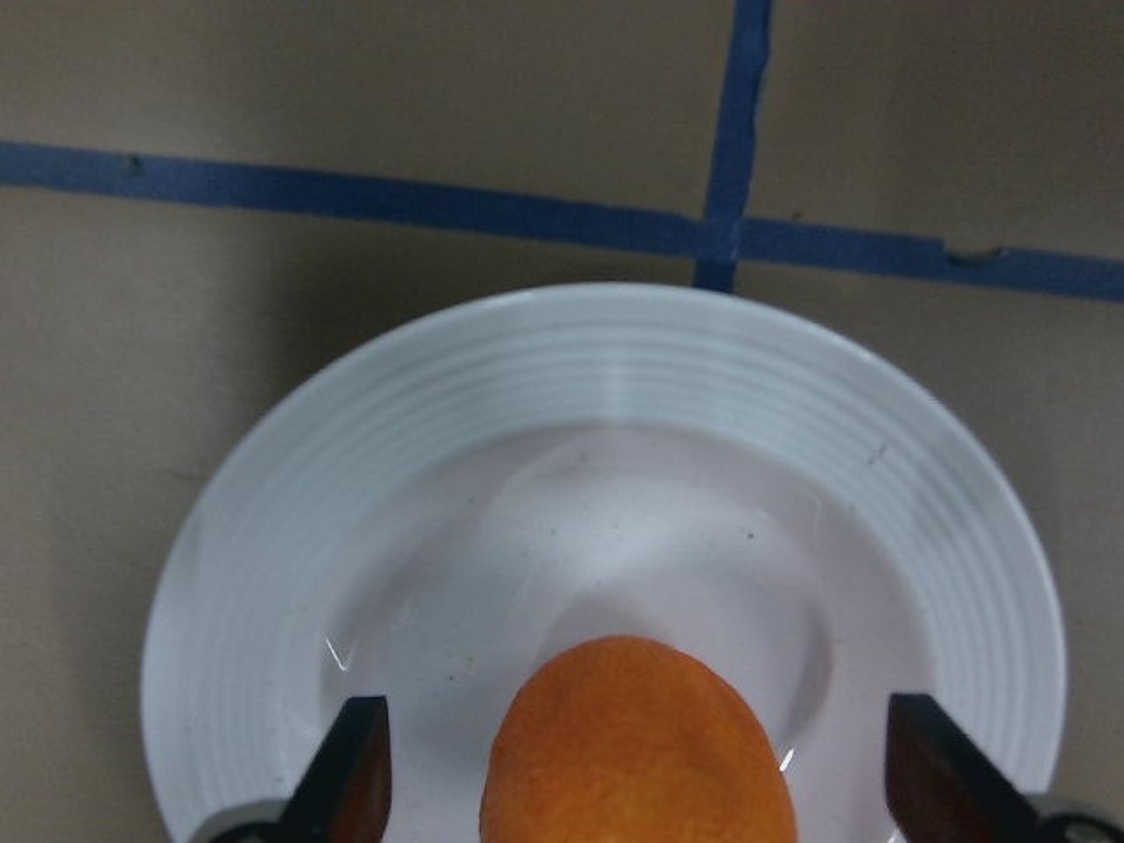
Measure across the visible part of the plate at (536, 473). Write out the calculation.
True size ≈ 19.8 cm
Edge pixels: (168, 562), (1046, 564)
Size in pixels = √((1046 − 168)² + (564 − 562)²) = 878 px
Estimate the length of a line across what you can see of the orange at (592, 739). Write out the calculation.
True size ≈ 6.2 cm
Edge pixels: (496, 739), (766, 739)
Size in pixels = 766 − 496 = 270 px
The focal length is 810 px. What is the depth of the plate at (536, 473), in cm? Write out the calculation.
Depth = focal length × true size ÷ size in pixels = 810 × 19.8 ÷ 878 = 18.3 cm
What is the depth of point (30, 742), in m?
0.234
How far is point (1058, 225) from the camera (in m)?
0.198
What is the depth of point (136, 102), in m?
0.186
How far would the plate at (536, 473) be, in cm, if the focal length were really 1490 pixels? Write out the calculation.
Depth = focal length × true size ÷ size in pixels = 1490 × 19.8 ÷ 878 = 33.6 cm
